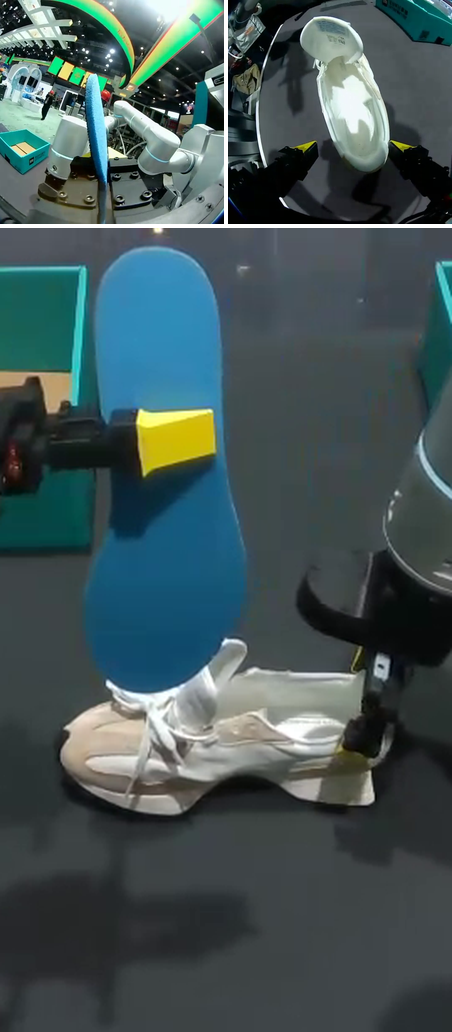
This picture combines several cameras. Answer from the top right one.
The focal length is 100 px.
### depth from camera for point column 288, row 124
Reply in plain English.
243 millimetres.

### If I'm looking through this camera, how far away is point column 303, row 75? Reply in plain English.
Close to 258 millimetres.

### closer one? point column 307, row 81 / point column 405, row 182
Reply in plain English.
Should be point column 405, row 182.

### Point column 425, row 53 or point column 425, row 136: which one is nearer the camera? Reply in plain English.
The closer one is point column 425, row 136.

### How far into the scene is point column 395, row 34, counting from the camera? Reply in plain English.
Somewhere near 224 millimetres.

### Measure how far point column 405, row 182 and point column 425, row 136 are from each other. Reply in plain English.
I'd say 125 millimetres.

